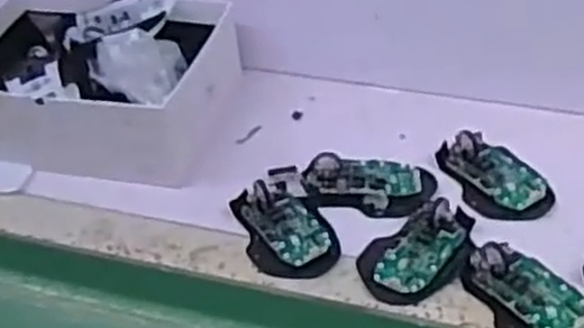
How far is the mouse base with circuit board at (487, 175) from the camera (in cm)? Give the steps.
Edges: (443, 142), (541, 217)
Real span ≈ 10.8 cm
Span in pixels = sqrt((541 - 443)^2 + (217 - 142)^2) = 123 px
Focal length ≈ 850 px
Distance = focal length * real span / span in pixels = 850 * 10.8 / 123 = 74.6 cm
